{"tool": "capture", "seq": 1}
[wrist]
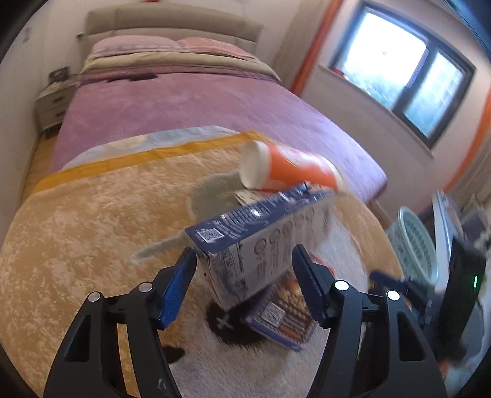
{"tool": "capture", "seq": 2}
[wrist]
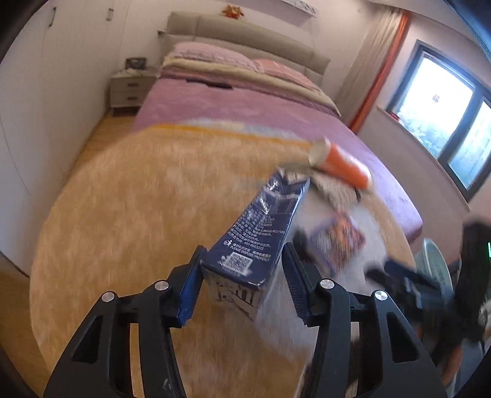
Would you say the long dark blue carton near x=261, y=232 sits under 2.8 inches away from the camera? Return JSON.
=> {"answer": false}
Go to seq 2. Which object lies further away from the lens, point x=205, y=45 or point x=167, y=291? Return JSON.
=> {"answer": "point x=205, y=45"}
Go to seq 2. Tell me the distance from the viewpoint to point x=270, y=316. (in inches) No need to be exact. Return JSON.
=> {"answer_in": 6}
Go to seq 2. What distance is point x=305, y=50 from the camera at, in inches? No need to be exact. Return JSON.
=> {"answer_in": 61}
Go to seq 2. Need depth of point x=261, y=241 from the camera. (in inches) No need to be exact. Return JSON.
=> {"answer_in": 4}
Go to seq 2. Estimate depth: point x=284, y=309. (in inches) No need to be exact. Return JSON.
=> {"answer_in": 6}
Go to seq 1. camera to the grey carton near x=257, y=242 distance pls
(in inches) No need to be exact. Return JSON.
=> {"answer_in": 4}
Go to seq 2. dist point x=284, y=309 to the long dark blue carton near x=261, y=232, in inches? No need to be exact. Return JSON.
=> {"answer_in": 4}
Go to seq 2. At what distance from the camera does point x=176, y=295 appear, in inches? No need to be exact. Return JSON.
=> {"answer_in": 3}
